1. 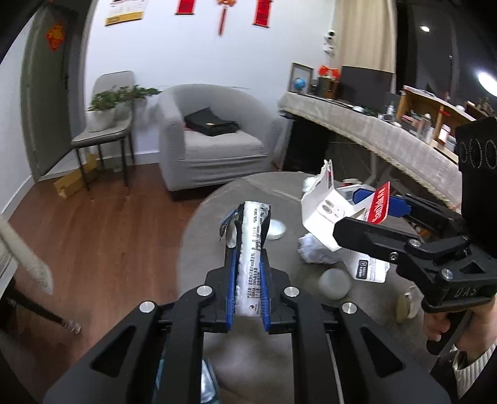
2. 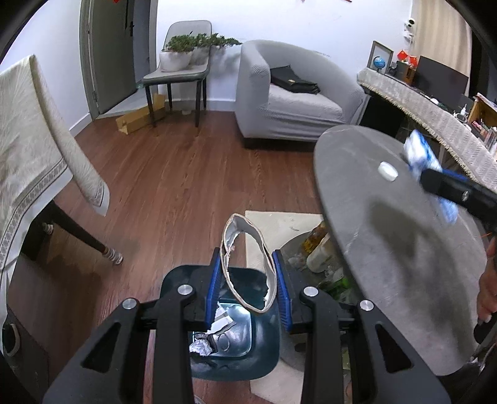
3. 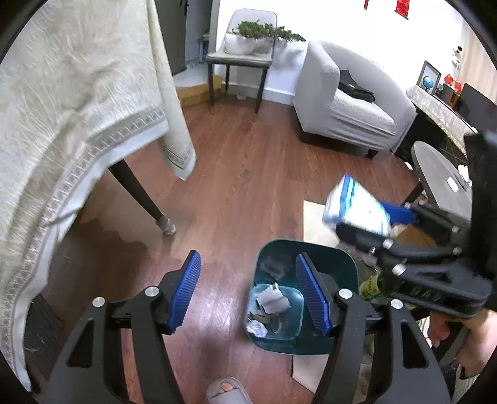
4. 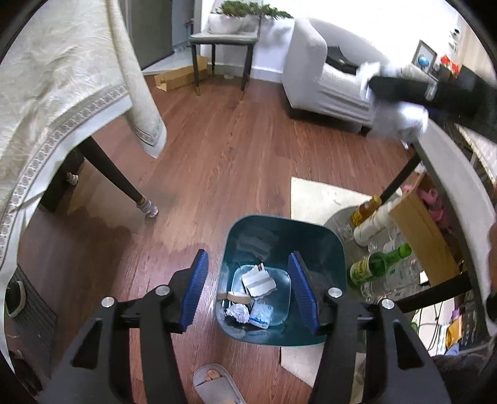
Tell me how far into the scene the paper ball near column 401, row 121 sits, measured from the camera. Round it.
7 centimetres
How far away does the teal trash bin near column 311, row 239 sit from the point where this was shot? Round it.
39 centimetres
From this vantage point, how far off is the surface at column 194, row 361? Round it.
39 centimetres
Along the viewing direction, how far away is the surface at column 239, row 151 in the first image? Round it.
106 centimetres
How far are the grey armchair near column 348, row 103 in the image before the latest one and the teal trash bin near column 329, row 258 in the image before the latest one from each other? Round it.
86 centimetres
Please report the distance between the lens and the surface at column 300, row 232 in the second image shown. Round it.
77 centimetres
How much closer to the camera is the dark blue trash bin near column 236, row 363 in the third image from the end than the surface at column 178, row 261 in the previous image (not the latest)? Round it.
18 centimetres
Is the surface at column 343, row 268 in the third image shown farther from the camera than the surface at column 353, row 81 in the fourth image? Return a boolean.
false
